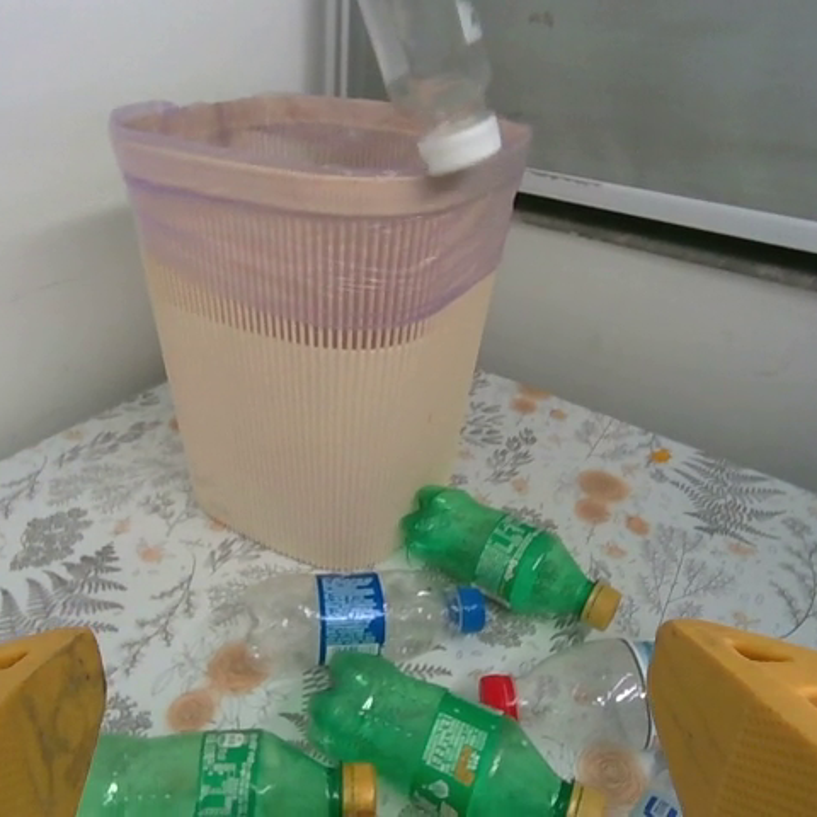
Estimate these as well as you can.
Question: How long is it, the bin? Report lengths in millimeters.
Answer: 371 millimetres

Question: Can the hand, opened 200 millimetres, get around the bin? Answer yes or no.
Answer: No

Question: How far away does the bin sit from the point where this was shot? Report lengths in millimeters.
Answer: 439 millimetres

